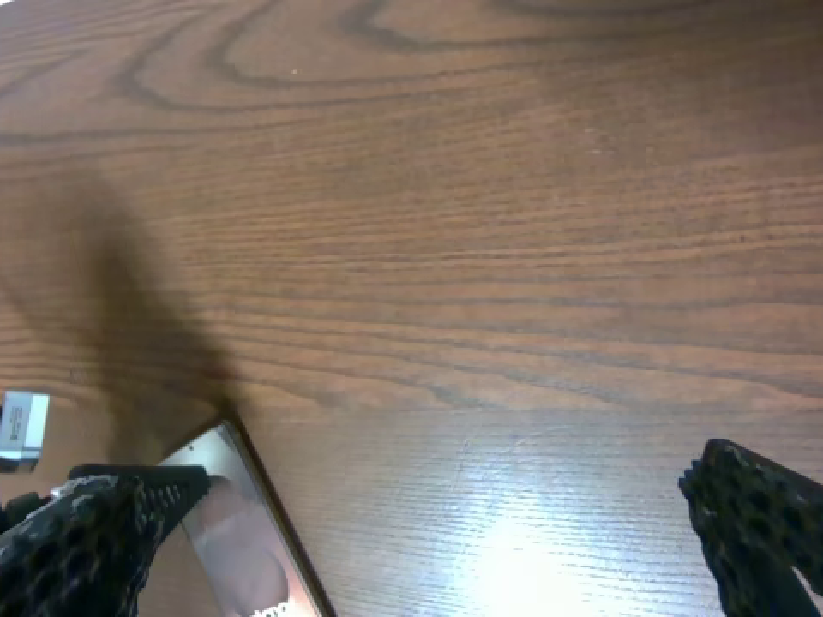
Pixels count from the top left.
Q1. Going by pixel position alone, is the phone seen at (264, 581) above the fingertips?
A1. No.

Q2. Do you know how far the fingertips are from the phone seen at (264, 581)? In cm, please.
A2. 33 centimetres.

